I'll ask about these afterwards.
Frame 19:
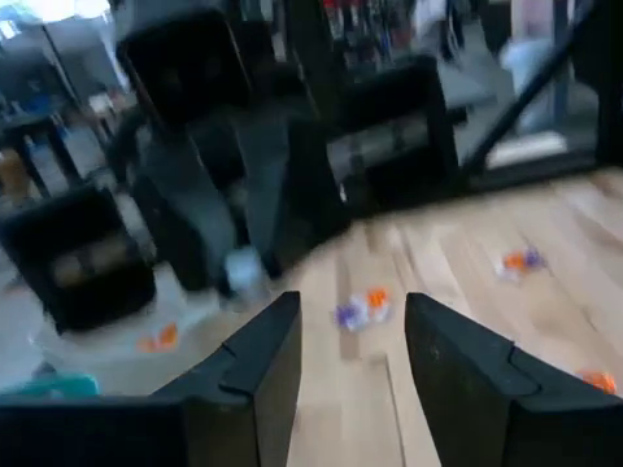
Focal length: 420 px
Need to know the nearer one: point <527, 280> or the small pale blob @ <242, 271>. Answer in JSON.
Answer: {"value": "small pale blob @ <242, 271>"}
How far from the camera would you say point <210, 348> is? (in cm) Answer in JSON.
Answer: {"value_cm": 37}
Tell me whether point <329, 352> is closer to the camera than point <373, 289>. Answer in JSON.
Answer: {"value": true}
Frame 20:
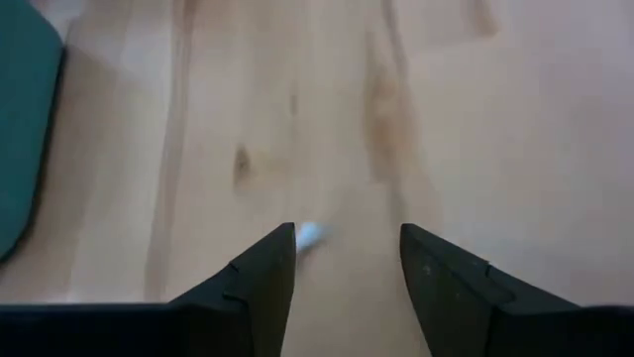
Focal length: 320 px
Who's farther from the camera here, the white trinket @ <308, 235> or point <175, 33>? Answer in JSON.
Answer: {"value": "point <175, 33>"}
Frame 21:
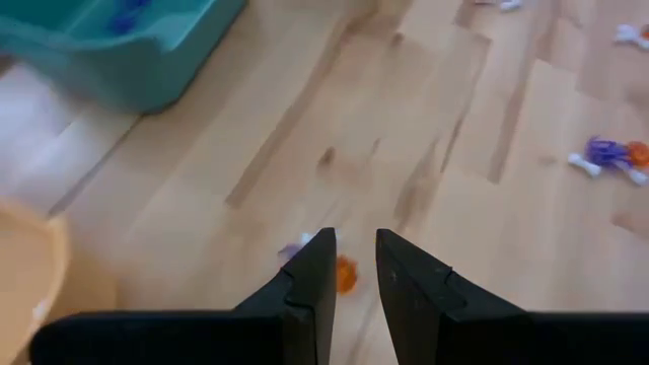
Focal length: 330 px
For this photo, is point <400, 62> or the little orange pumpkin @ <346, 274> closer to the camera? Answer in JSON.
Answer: {"value": "little orange pumpkin @ <346, 274>"}
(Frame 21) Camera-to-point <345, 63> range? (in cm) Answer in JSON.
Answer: {"value_cm": 29}
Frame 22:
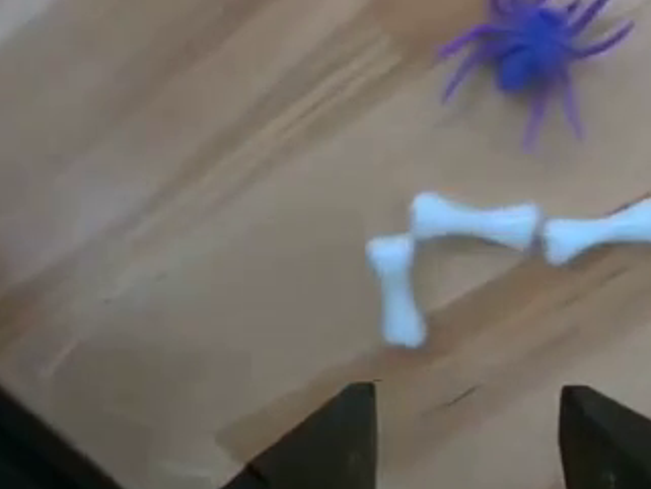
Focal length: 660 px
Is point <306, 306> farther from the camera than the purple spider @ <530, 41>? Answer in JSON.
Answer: {"value": true}
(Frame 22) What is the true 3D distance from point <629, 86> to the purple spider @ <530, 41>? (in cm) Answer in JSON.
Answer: {"value_cm": 2}
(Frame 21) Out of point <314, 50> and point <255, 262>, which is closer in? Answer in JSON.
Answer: {"value": "point <255, 262>"}
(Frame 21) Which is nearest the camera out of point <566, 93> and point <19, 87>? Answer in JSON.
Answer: {"value": "point <19, 87>"}
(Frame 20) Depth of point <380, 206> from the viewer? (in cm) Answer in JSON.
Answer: {"value_cm": 13}
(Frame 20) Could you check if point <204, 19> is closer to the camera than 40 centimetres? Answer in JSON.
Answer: {"value": true}
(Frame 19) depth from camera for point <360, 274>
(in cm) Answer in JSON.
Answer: {"value_cm": 51}
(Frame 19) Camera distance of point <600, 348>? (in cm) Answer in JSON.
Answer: {"value_cm": 33}
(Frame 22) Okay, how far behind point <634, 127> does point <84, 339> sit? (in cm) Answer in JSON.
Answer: {"value_cm": 3}
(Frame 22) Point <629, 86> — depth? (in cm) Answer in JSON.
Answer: {"value_cm": 12}
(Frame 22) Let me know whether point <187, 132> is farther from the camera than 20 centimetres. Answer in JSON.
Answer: {"value": false}
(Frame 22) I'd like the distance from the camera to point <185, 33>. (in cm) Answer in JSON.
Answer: {"value_cm": 12}
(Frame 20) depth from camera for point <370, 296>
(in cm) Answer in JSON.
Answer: {"value_cm": 12}
